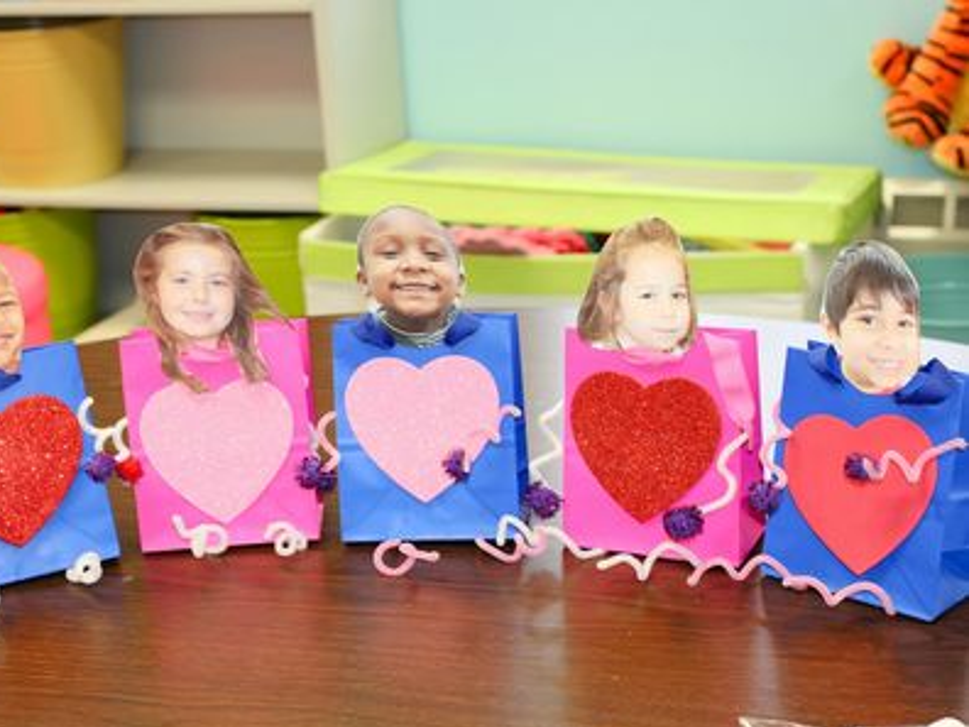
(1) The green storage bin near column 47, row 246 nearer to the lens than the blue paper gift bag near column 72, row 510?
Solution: no
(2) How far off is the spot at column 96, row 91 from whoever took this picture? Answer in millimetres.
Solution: 3837 millimetres
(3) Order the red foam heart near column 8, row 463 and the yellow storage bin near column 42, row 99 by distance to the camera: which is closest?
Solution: the red foam heart
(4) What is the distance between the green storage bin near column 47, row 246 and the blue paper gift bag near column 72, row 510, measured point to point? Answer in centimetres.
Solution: 205.2 centimetres
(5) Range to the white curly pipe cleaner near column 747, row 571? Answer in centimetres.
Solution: 187.1 centimetres
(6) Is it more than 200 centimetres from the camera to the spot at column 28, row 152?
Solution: yes
